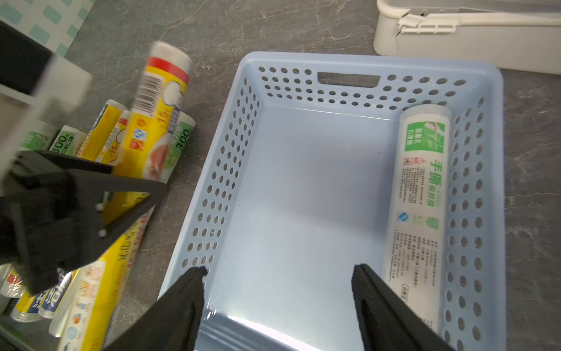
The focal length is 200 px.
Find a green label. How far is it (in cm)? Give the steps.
Position in the image: (425, 133)
Edges: (424, 150), (426, 121)
Apparent size = √((426 - 424)² + (150 - 121)²) = 29 px
Real size ≈ 3.0 cm
Depth = focal length × real size / apparent size = 200 × 3.0 / 29 = 20.7 cm
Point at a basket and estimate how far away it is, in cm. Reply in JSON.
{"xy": [287, 216], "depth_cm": 25.9}
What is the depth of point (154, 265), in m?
0.283
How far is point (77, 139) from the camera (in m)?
0.342
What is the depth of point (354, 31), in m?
0.320
